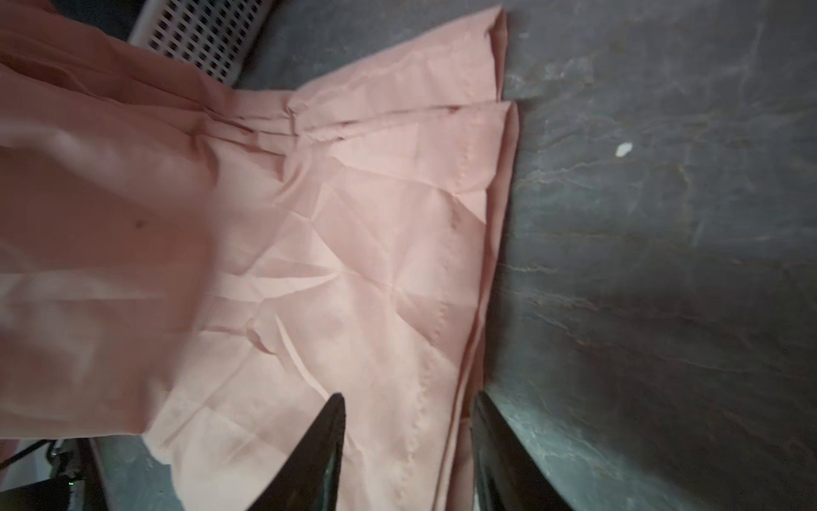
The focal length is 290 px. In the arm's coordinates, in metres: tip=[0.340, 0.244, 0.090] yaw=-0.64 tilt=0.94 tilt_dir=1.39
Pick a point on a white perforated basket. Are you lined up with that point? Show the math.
White perforated basket: pixel (202, 33)
Spot straight below the gripper: (453, 395)
Offset right in the picture ≈ -0.255 m
Offset up in the picture ≈ 0.339 m
Picture right, in the arm's axes = (cos(yaw), sin(yaw)) = (cos(-0.64), sin(-0.64)) = (0.802, -0.597)
Picture up, in the arm's axes = (-sin(yaw), cos(yaw)) = (0.597, 0.802)
Move = offset right × picture right + offset up × picture up = -0.255 × (0.802, -0.597) + 0.339 × (0.597, 0.802) = (-0.002, 0.424) m
New position = tip + move = (0.340, 0.244) + (-0.002, 0.424) = (0.338, 0.668) m
Length of the move = √((-0.002)² + 0.424²) = 0.424 m
Lined up (within 0.02 m)? 0.424 ≥ 0.02, so no
